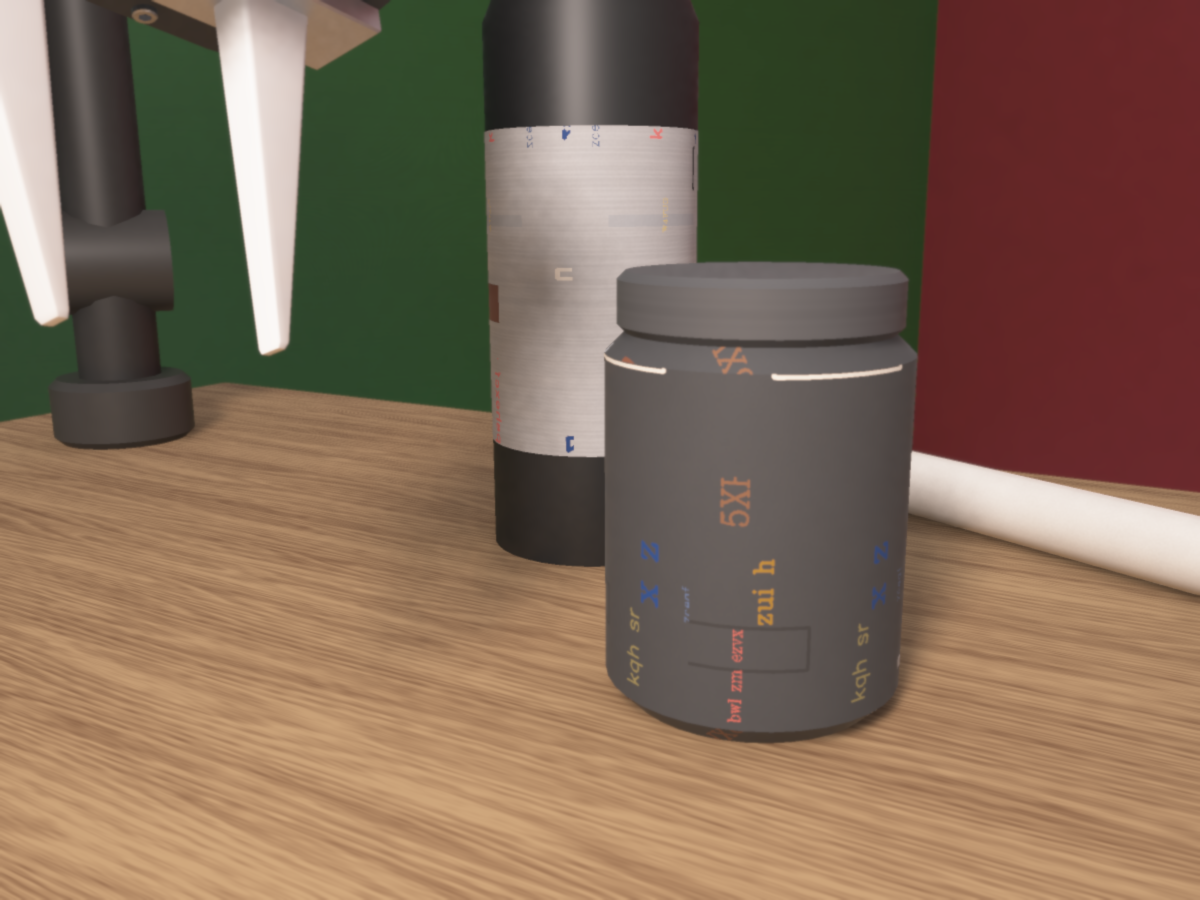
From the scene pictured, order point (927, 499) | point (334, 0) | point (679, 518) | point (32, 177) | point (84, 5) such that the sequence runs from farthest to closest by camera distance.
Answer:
point (84, 5)
point (927, 499)
point (679, 518)
point (334, 0)
point (32, 177)

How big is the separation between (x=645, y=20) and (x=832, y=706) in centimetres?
22.4

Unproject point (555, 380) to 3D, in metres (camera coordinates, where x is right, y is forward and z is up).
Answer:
(-0.015, 0.376, 0.024)

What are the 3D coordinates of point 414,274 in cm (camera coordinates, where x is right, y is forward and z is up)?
(-44.9, 266.4, 42.5)

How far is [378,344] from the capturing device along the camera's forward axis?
8.699ft

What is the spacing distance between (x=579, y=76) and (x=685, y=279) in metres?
0.139

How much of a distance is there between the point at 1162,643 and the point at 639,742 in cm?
16.5

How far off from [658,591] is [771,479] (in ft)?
0.129

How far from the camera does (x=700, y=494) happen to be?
0.246 metres

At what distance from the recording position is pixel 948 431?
3497 mm

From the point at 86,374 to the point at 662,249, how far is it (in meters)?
0.362

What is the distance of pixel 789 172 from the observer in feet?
10.413

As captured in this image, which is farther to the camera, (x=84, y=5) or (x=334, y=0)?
(x=84, y=5)

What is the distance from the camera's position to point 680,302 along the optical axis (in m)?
0.243

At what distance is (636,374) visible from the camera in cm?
25.2

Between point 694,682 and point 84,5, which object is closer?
point 694,682

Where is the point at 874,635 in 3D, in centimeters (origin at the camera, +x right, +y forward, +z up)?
(6.5, 25.9, -4.4)

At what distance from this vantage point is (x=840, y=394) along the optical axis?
23.9cm

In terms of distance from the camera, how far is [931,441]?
3.564 m

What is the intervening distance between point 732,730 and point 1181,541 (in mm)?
184

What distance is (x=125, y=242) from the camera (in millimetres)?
567

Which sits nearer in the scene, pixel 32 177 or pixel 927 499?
pixel 32 177

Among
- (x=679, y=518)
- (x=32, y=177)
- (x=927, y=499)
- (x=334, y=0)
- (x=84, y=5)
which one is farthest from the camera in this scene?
(x=84, y=5)
